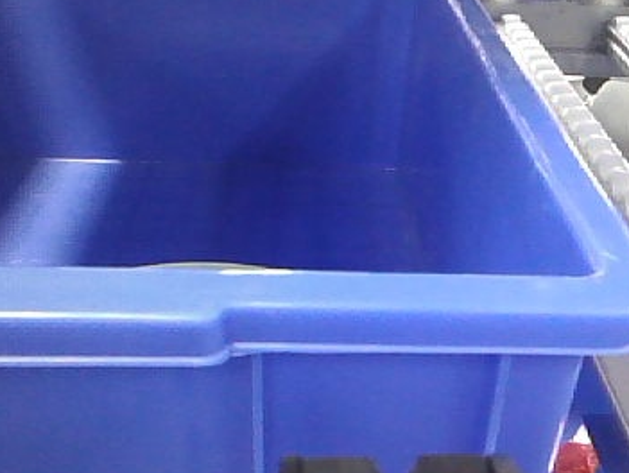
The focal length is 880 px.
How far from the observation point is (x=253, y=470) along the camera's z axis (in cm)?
25.9

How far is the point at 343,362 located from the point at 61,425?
0.079 metres

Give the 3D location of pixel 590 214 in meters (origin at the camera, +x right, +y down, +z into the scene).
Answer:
(0.084, -0.007, 0.265)

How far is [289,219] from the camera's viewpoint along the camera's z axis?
61.0cm

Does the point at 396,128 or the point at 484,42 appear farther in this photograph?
the point at 396,128

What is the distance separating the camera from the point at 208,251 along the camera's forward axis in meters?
0.572

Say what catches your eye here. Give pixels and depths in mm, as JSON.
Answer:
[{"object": "blue bin", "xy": [180, 470], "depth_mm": 258}]

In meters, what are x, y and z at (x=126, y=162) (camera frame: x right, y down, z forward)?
(-0.139, -0.055, 0.682)

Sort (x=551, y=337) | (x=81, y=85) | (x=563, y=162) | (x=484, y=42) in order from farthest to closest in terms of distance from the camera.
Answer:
(x=81, y=85), (x=484, y=42), (x=563, y=162), (x=551, y=337)

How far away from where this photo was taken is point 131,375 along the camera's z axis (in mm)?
238

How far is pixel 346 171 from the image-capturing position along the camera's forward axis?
67.9 cm

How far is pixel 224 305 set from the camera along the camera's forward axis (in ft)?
0.734

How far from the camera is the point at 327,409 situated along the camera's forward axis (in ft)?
0.807

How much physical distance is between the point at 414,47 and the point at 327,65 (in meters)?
0.068

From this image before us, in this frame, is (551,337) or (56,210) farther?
(56,210)

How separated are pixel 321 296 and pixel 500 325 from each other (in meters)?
0.046

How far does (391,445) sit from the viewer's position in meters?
0.254

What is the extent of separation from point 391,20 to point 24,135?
0.914 feet
